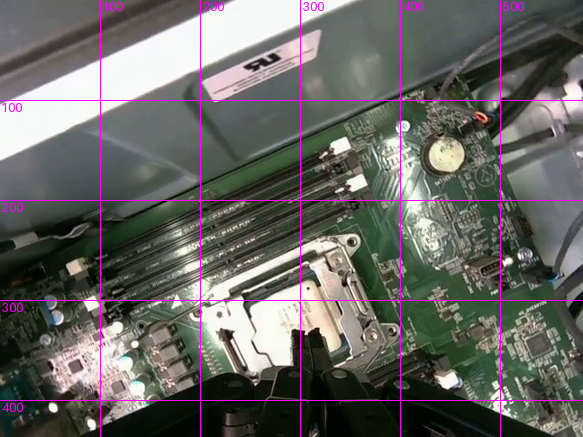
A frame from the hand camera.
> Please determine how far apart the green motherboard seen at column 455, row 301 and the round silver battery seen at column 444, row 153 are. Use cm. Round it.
9 centimetres
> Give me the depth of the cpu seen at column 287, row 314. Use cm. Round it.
20 centimetres
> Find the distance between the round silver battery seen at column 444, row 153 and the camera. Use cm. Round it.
20 centimetres
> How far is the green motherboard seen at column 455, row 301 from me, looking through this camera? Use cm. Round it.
21 centimetres
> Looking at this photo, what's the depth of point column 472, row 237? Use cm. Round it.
21 centimetres
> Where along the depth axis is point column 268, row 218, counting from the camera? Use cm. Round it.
20 centimetres
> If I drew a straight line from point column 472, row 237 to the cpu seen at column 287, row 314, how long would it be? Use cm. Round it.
11 centimetres
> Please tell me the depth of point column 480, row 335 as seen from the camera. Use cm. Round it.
21 centimetres
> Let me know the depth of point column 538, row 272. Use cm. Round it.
20 centimetres
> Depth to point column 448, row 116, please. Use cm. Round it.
20 centimetres
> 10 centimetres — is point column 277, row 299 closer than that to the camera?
no
